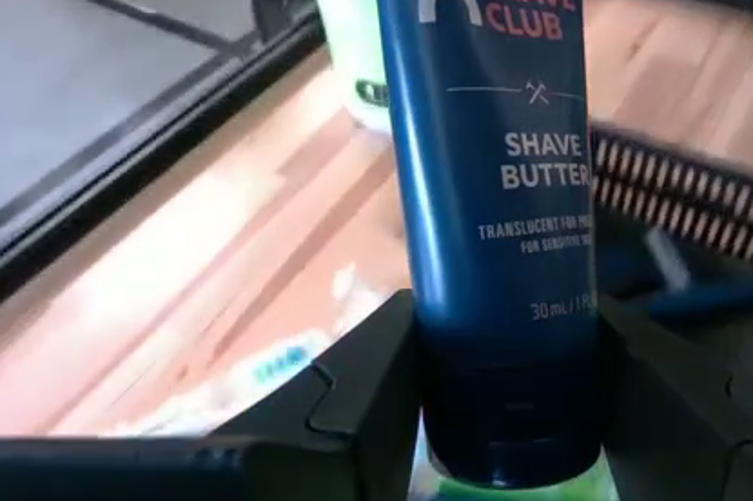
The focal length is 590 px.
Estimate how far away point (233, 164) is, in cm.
40.4
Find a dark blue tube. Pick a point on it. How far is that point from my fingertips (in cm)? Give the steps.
Where the fingertips would meet: at (504, 330), depth ≈ 11.0 cm
Dark blue tube: at (498, 186), depth ≈ 8.4 cm
Ahead = object depth - fingertip depth = 8.4 - 11.0 = -2.6 cm
Right of the fingertips ≈ -0.3 cm
Down from the fingertips ≈ -2.5 cm
Straight-line distance = sqrt(ahead^2 + right^2 + down^2) = sqrt((-2.6)^2 + (-0.3)^2 + (-2.5)^2) = 3.6 cm
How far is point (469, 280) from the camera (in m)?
0.09
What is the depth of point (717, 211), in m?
0.31
